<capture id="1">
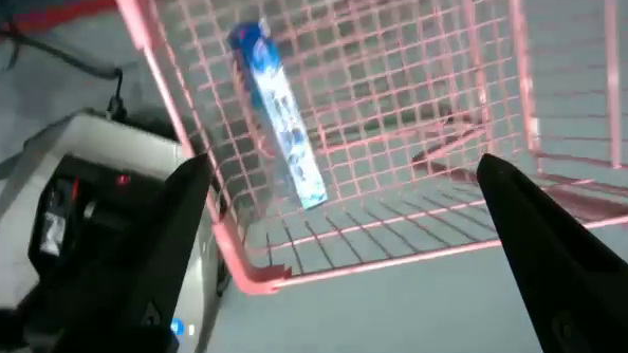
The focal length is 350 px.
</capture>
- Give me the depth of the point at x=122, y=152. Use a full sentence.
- The distance between the camera and the point at x=122, y=152 comes out to 781 mm.
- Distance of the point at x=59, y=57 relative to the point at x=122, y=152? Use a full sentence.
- The 3D distance between the point at x=122, y=152 and the point at x=59, y=57 comes to 391 mm.
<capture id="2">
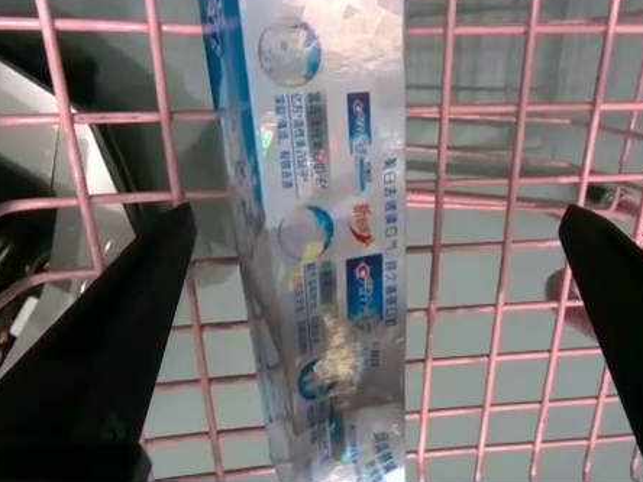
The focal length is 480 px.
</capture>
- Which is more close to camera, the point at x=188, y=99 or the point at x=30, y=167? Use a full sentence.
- In the depth comparison of the point at x=188, y=99 and the point at x=30, y=167, the closer one is the point at x=30, y=167.
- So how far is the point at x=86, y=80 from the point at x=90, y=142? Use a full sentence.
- The distance separating the point at x=86, y=80 and the point at x=90, y=142 is roughly 243 mm.
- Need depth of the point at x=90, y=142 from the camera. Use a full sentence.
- The z-distance from the camera to the point at x=90, y=142 is 524 mm.
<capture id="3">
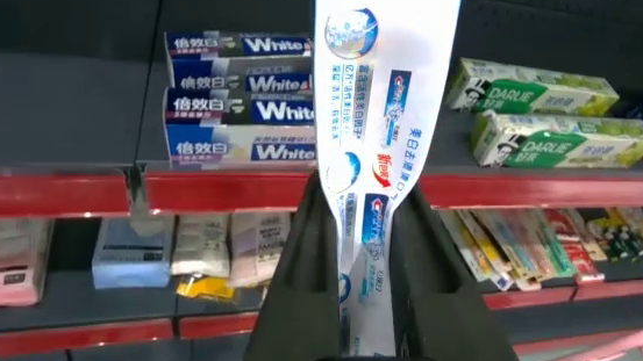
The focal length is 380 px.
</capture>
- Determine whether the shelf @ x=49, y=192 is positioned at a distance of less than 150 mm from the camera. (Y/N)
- N
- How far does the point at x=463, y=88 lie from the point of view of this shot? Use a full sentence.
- Judging by eye, the point at x=463, y=88 is 467 mm from the camera.
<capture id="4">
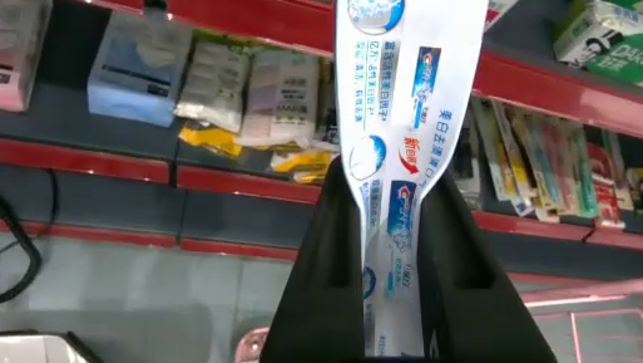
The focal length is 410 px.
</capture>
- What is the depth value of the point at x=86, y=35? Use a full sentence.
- The picture puts the point at x=86, y=35 at a depth of 704 mm.
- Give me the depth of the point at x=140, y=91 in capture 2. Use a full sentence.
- In camera coordinates, the point at x=140, y=91 in capture 2 has a depth of 732 mm.
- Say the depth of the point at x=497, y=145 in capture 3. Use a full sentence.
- The distance from the camera to the point at x=497, y=145 in capture 3 is 406 mm.
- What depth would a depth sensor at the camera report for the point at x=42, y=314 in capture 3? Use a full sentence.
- The camera sees the point at x=42, y=314 in capture 3 at a depth of 623 mm.
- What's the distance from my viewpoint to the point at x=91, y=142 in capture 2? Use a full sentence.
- The point at x=91, y=142 in capture 2 has a depth from the camera of 523 mm.
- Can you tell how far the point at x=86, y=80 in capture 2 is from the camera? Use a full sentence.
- The range from the camera to the point at x=86, y=80 in capture 2 is 707 mm.
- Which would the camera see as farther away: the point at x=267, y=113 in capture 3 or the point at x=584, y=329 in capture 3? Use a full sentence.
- Ranking the point at x=267, y=113 in capture 3 and the point at x=584, y=329 in capture 3 by depth, the farther comes out as the point at x=584, y=329 in capture 3.
